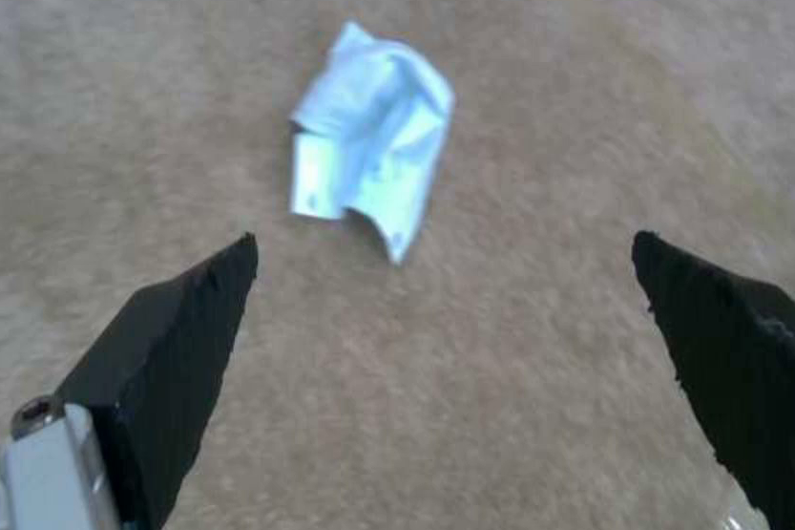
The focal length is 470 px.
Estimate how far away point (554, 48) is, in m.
0.395
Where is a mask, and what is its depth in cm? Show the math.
Pixel: (372, 138)
Endpoints: (298, 103), (435, 171)
Apparent span = √((435 − 298)² + (171 − 103)²) = 153 px
Real span ≈ 8.6 cm
Distance = focal length × real span ÷ apparent span = 470 × 8.6 ÷ 153 = 26.4 cm
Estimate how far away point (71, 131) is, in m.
0.233
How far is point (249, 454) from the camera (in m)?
0.197
